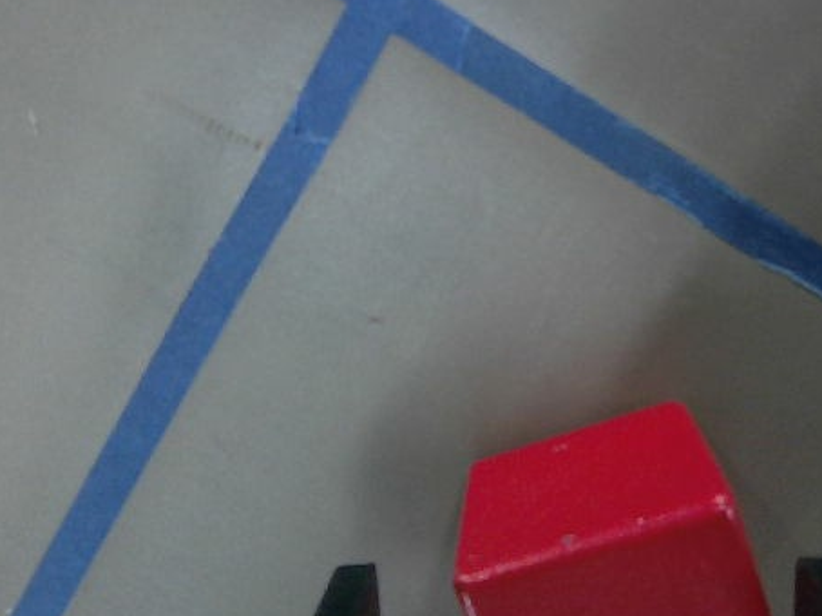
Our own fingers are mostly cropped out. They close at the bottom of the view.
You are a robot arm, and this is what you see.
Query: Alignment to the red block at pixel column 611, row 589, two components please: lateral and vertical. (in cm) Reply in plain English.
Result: The sideways and vertical offset from the gripper's axis to the red block at pixel column 611, row 589 is 0.3 cm to the right and 1.1 cm up.
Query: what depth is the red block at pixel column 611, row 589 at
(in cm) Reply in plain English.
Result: The red block at pixel column 611, row 589 lies at roughly 13.9 cm from the camera.
